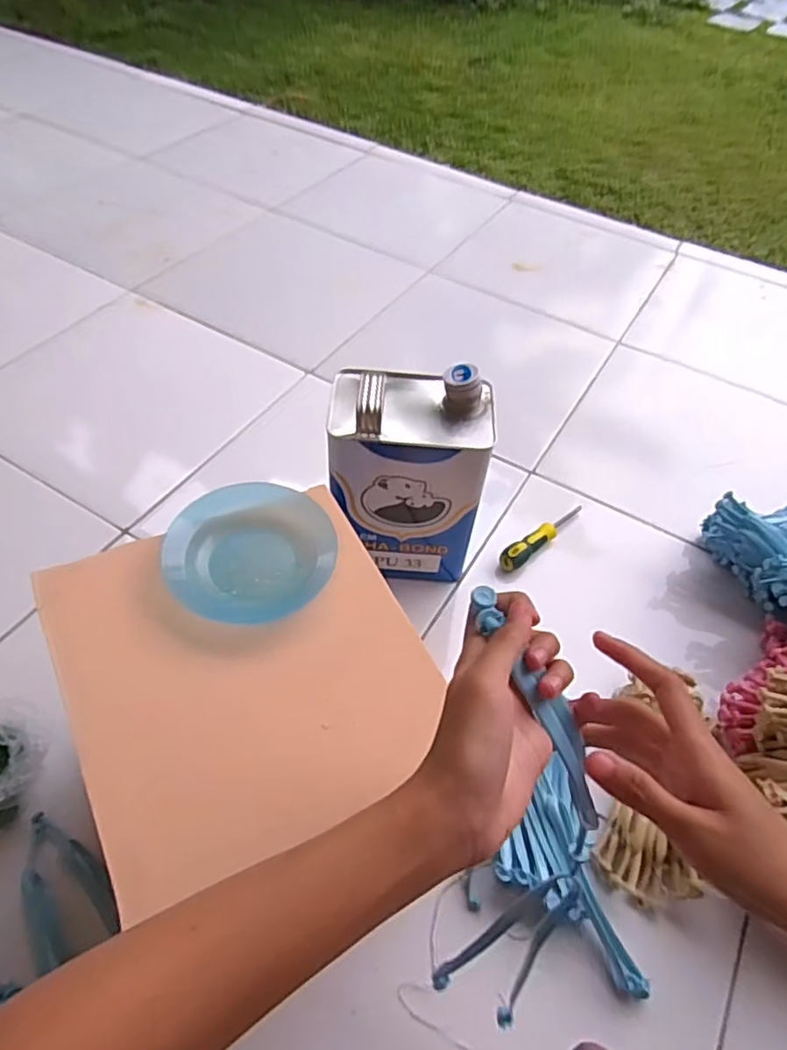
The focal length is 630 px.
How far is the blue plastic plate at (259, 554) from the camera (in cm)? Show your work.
Edges: (160, 554), (337, 554)
Real span across the view ≈ 14.1 cm
Span in pixels = 337 - 160 = 177 px
Depth = focal length × real span / span in pixels = 630 × 14.1 / 177 = 50.2 cm
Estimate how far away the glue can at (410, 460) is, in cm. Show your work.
Edges: (410, 372), (410, 579)
Real span across the view ≈ 24.1 cm
Span in pixels = 579 - 372 = 207 px
Depth = focal length × real span / span in pixels = 630 × 24.1 / 207 = 73.3 cm
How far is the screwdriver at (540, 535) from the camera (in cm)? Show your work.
Edges: (501, 572), (579, 504)
Real span across the view ≈ 13.8 cm
Span in pixels = √((579 - 501)² + (572 - 504)²) = 103 px
Depth = focal length × real span / span in pixels = 630 × 13.8 / 103 = 84.4 cm
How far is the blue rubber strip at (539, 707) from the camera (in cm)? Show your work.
Edges: (472, 590), (598, 821)
Real span across the view ≈ 13.6 cm
Span in pixels = √((598 - 472)² + (821 - 590)²) = 263 px
Depth = focal length × real span / span in pixels = 630 × 13.6 / 263 = 32.6 cm
